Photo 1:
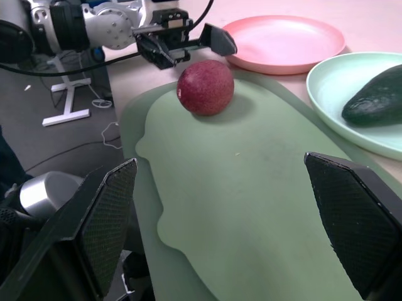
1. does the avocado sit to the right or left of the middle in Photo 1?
right
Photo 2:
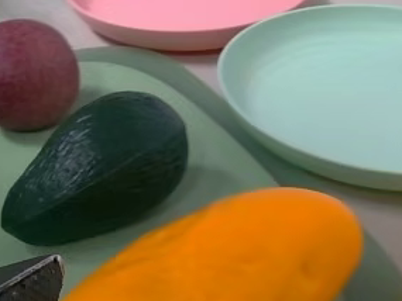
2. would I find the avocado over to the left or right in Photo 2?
left
